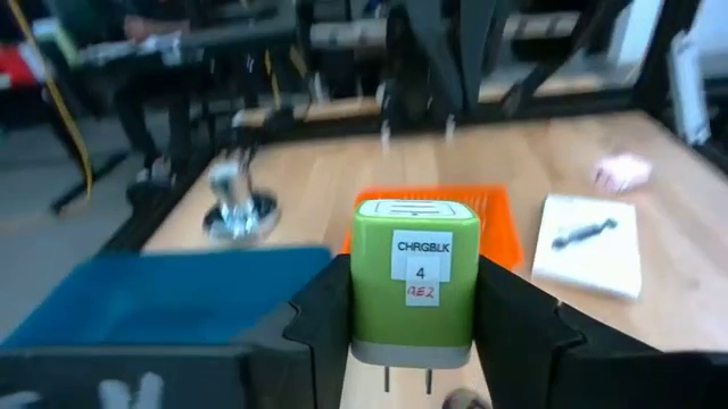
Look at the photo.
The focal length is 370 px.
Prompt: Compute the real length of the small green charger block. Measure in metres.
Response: 0.043 meters

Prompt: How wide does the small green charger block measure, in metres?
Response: 0.030 meters

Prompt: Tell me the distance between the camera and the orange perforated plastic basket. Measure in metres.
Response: 0.382 meters

